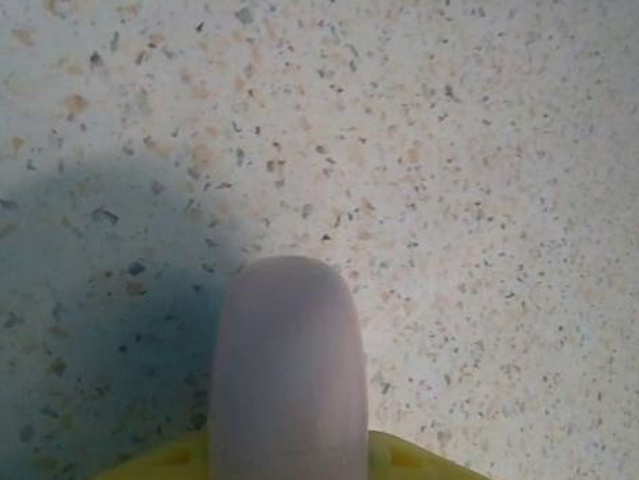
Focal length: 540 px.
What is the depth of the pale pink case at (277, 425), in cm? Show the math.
True size ≈ 1.9 cm
Opposite edges: (207, 425), (366, 425)
Size in the image = 366 - 207 = 159 px
Distance = focal length · true size / size in the image = 540 · 1.9 / 159 = 6.5 cm
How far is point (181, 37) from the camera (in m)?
0.102
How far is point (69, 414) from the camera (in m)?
0.088
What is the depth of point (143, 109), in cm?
9.7
